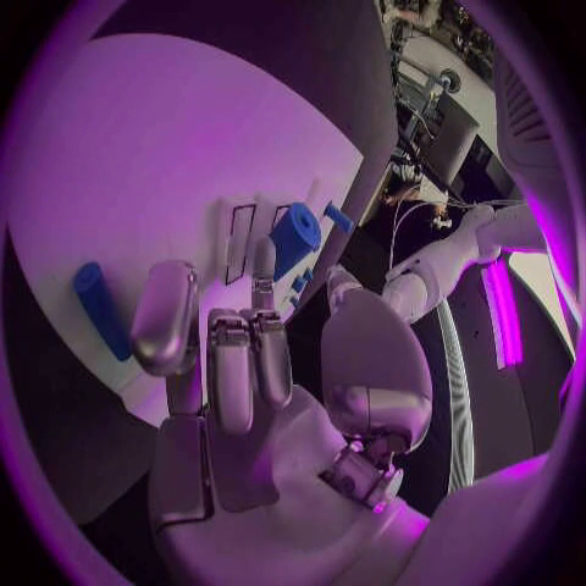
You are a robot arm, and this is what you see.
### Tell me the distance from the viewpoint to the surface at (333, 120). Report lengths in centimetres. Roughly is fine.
Its depth is about 13 centimetres.

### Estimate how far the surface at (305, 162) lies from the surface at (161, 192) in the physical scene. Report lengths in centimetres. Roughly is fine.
12 centimetres

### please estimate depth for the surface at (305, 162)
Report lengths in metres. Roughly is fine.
It's roughly 0.14 metres from the lens.

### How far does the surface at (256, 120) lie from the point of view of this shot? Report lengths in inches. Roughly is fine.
About 3 inches from the camera.

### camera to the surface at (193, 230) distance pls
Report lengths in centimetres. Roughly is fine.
About 9 centimetres from the camera.

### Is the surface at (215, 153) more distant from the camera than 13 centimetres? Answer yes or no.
No

